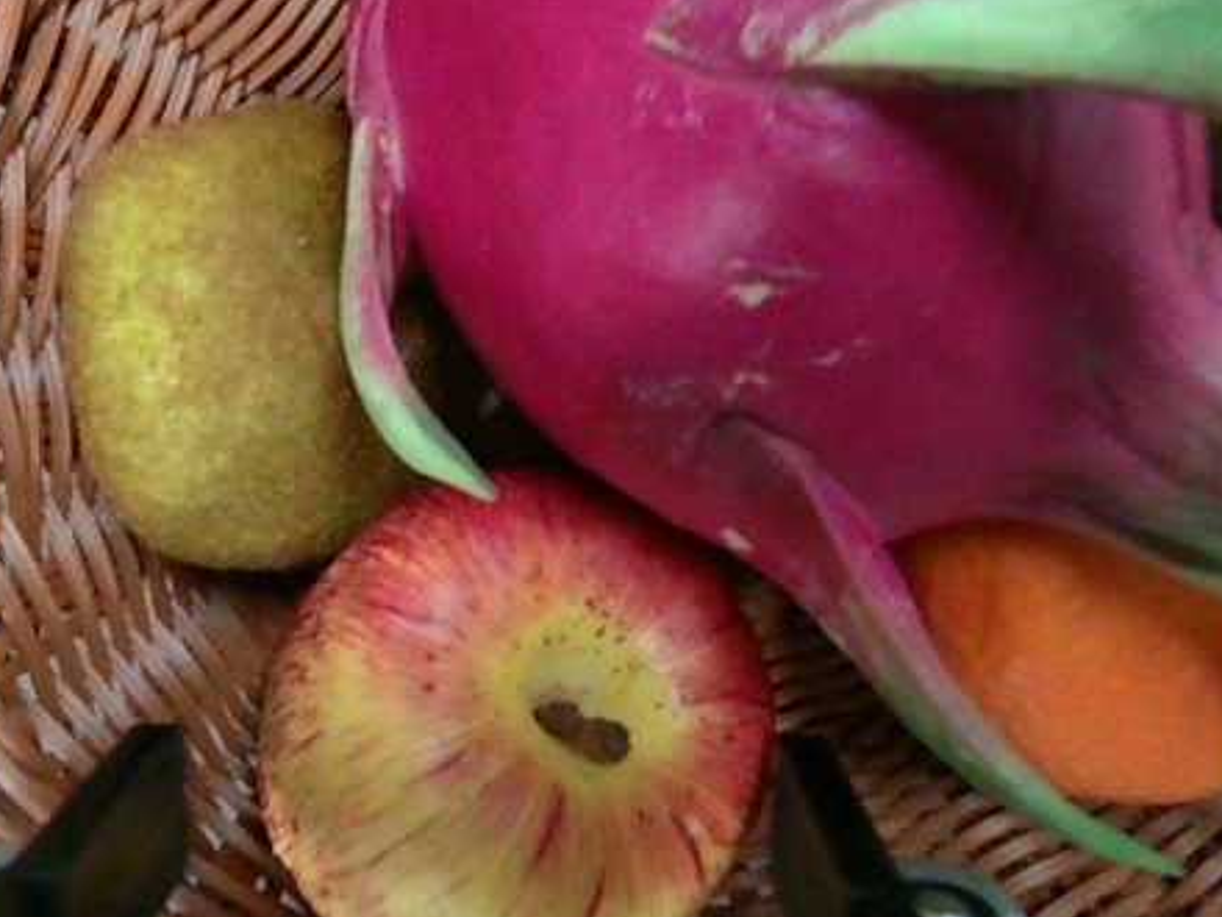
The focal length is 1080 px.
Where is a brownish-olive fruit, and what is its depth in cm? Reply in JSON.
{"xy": [223, 332], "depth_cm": 13.9}
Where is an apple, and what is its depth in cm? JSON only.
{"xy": [473, 832], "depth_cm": 12.7}
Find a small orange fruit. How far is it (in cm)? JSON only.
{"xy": [1095, 648], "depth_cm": 14.3}
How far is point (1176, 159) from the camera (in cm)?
11.0
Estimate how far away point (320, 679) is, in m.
0.135
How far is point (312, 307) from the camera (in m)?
0.144
